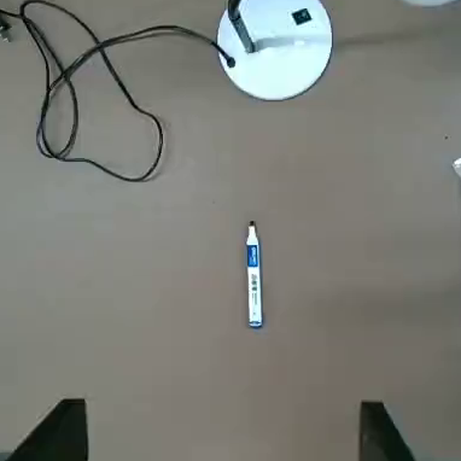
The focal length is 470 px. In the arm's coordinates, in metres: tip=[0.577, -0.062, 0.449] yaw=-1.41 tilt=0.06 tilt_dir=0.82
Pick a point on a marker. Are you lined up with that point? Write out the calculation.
Marker: pixel (252, 243)
Spot straight below the gripper: (263, 269)
Offset right in the image ≈ -0.014 m
Offset up in the image ≈ 0.034 m
Image right, in the arm's axes = (cos(yaw), sin(yaw)) = (cos(-1.41), sin(-1.41)) = (0.160, -0.987)
Image up, in the arm's axes = (-sin(yaw), cos(yaw)) = (0.987, 0.160)
Move = offset right × image right + offset up × image up = -0.014 × (0.160, -0.987) + 0.034 × (0.987, 0.160) = (0.031, 0.019) m
Target = tip + move = (0.577, -0.062) + (0.031, 0.019) = (0.608, -0.043) m
Distance to move = √(0.031² + 0.019²) = 0.036 m
Lined up (within 0.02 m)? 0.036 ≥ 0.02, so no
